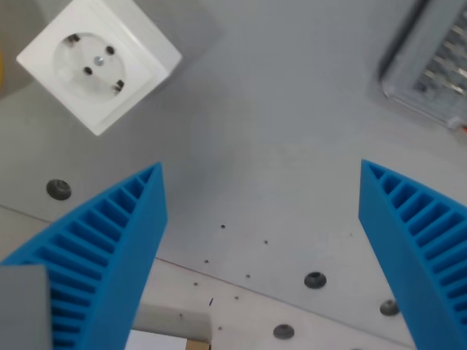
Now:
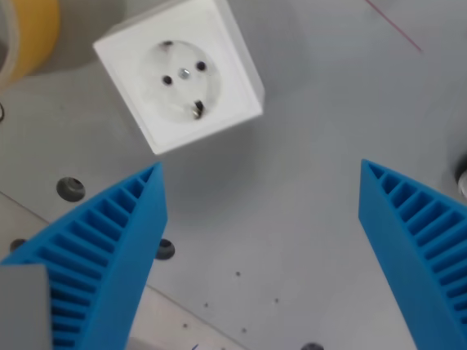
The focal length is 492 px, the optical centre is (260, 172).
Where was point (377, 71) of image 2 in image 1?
[272, 9]
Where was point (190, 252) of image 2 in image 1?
[176, 218]
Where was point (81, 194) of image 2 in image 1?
[69, 193]
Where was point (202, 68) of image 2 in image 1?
[112, 51]
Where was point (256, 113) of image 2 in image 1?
[165, 76]
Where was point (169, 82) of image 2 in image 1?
[90, 72]
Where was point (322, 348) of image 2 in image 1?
[324, 276]
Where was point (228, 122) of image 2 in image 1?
[143, 90]
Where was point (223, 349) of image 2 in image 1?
[236, 297]
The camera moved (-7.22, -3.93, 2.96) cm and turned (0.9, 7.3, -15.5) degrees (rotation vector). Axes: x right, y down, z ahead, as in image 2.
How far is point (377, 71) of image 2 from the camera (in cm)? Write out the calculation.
Match in image 1: (272, 9)
Lens distortion: small
With the camera's turn undone = (272, 9) rotated by (-0.9, -7.3, 15.5) degrees = (252, 18)
Disparity in x = 252 - 377 = -125 px
Pixels from centre = 252 - 260 = -8 px
Depth = (focal length × move right - pixels from centre × move ahead) / disparity = (492 × (-7.22) - (-8) × 2.96) / (-125) = (-3552.24 - (-23.68)) / (-125) = -3528.56 / (-125) = 28.2 cm
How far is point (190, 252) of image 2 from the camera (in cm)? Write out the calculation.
Match in image 1: (176, 218)
Lens distortion: small
With the camera's turn undone = (176, 218) rotated by (-0.9, -7.3, 15.5) degrees = (100, 194)
Disparity in x = 100 - 190 = -90 px
Pixels from centre = 100 - 260 = -160 px
Depth = (focal length × move right - pixels from centre × move ahead) / disparity = (492 × (-7.22) - (-160) × 2.96) / (-90) = (-3552.24 - (-473.6)) / (-90) = -3078.64 / (-90) = 34.2 cm
